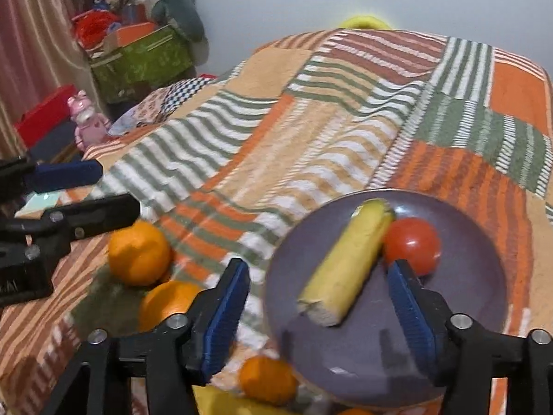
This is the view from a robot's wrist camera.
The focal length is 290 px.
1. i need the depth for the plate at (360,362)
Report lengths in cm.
17 cm.
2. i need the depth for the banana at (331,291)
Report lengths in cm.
19 cm.
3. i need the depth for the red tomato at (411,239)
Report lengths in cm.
20 cm.
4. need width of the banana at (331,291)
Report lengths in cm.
3 cm.
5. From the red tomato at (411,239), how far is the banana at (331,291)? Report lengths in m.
0.07 m.
